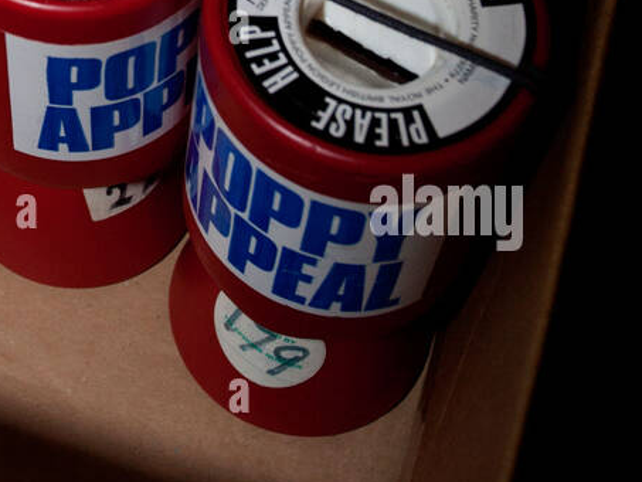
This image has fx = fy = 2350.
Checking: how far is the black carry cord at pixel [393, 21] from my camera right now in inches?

approx. 26.7 inches

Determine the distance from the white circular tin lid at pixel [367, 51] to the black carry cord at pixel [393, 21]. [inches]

approx. 1.0 inches

